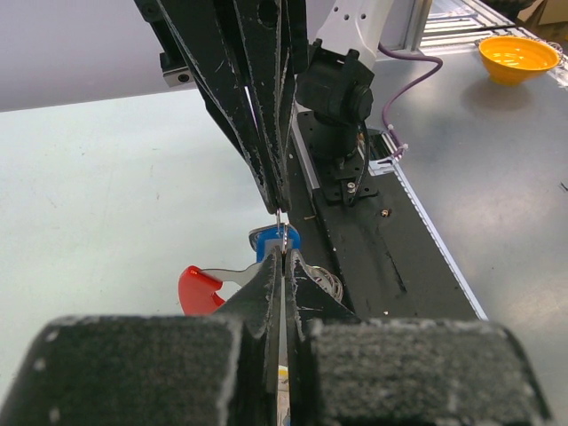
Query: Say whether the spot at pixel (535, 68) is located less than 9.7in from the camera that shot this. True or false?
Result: False
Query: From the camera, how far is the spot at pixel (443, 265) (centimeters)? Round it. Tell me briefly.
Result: The depth of the spot at pixel (443, 265) is 38cm.
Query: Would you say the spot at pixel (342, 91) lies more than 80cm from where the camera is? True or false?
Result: False
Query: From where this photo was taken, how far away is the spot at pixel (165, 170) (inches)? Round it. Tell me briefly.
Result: Looking through the camera, the spot at pixel (165, 170) is about 19in away.
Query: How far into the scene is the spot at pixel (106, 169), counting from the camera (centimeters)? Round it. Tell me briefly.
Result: From the lens, the spot at pixel (106, 169) is about 50cm away.
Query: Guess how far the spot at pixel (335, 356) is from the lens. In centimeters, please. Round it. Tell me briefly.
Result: Measured from the camera, the spot at pixel (335, 356) is 3cm away.
